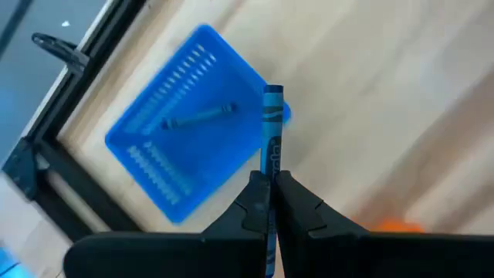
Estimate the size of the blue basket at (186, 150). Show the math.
Physical span ≈ 15.3 cm
Edge pixels: (135, 179), (249, 66)
Span in the image = sqrt((249 - 135)^2 + (179 - 66)^2) = 161 px
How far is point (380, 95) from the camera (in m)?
0.241
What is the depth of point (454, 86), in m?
0.227
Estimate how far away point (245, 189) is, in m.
0.085
